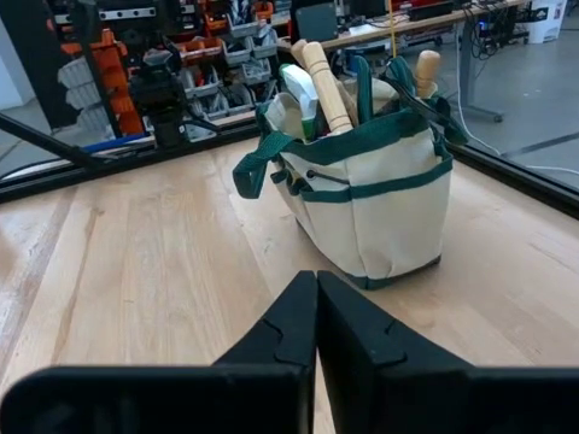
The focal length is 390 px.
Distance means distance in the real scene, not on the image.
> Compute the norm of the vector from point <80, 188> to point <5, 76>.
About 548.6 cm.
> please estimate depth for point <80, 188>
About 65.6 cm.
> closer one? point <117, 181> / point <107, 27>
Point <107, 27>.
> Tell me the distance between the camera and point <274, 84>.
About 235.2 cm.
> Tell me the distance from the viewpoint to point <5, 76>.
About 473.7 cm.
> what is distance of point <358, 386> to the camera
About 6.7 cm.
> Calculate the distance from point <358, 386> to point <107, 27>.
About 58.9 cm.
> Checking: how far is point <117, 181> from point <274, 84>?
About 185.9 cm.
